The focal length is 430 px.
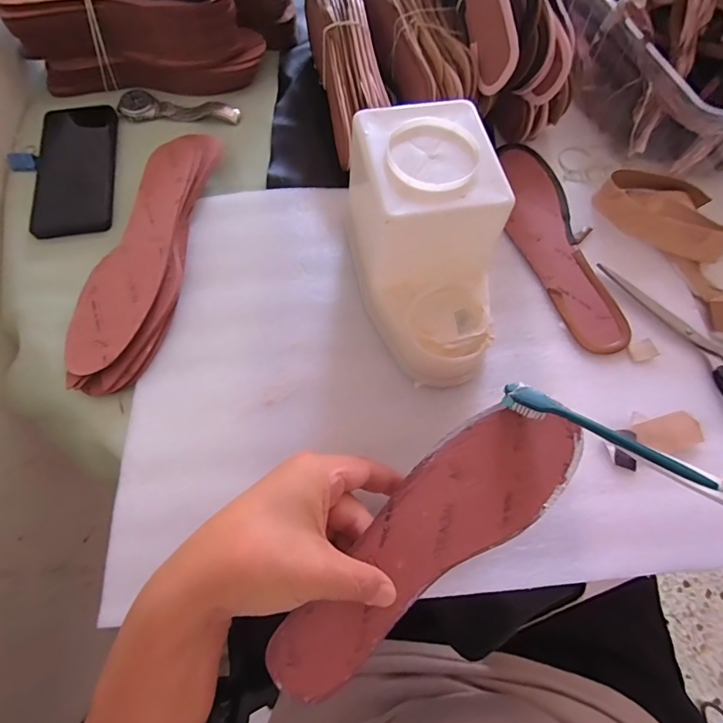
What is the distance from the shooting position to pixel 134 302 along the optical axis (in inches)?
14.83

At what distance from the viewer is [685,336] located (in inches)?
15.32

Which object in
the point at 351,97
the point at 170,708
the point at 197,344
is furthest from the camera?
the point at 351,97

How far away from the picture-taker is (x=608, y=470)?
333 mm

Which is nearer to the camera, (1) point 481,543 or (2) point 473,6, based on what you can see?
(1) point 481,543

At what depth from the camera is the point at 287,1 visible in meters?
0.496

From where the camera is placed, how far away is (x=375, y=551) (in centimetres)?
27.3

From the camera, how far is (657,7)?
0.461m

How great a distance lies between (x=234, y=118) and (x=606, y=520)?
0.540 metres

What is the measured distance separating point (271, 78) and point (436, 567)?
1.802ft

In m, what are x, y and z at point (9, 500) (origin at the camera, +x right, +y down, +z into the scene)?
(-0.386, 0.153, 0.475)

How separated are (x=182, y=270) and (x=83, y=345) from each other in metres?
0.105

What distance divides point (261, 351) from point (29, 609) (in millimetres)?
433

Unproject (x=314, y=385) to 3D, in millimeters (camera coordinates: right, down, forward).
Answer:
(-38, 19, 353)

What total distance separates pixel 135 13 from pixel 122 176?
0.160 meters

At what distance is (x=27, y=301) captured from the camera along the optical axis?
41.2cm

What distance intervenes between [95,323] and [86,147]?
1.126ft

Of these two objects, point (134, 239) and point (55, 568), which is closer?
point (134, 239)

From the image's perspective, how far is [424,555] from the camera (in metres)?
0.273

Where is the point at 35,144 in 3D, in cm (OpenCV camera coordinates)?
(-35.8, -23.9, 47.5)

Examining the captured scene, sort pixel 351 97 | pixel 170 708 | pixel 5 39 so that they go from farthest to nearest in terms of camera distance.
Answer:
pixel 5 39 → pixel 351 97 → pixel 170 708

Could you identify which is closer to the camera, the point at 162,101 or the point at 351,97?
the point at 351,97

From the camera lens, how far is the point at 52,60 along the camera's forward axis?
0.487 m
